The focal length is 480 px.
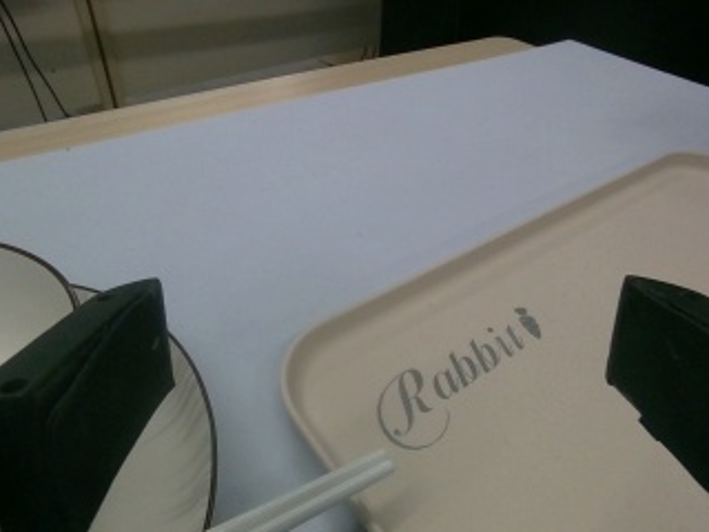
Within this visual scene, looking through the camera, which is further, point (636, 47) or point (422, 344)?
point (636, 47)

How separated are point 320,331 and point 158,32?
145.3cm

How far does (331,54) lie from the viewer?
6.013ft

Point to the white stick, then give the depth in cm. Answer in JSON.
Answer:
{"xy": [309, 499], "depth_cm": 16.3}

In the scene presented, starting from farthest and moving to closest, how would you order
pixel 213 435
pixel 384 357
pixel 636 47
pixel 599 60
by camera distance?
1. pixel 636 47
2. pixel 599 60
3. pixel 384 357
4. pixel 213 435

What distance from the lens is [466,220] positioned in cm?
30.3

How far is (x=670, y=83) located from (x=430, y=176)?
1.213 ft

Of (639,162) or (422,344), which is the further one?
(639,162)

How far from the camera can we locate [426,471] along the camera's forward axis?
0.579ft

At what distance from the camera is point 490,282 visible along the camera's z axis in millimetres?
256

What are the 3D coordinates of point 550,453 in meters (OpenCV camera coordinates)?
(0.075, 0.072, 0.186)

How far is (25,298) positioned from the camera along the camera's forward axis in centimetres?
14.9

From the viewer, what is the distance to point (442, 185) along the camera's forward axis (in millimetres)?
332

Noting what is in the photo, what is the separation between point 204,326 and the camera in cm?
22.3

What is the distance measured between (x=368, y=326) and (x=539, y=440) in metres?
0.085

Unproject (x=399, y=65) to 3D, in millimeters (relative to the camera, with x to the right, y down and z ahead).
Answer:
(54, -240, 577)

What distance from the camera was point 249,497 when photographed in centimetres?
16.7

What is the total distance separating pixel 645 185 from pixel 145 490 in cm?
36.3
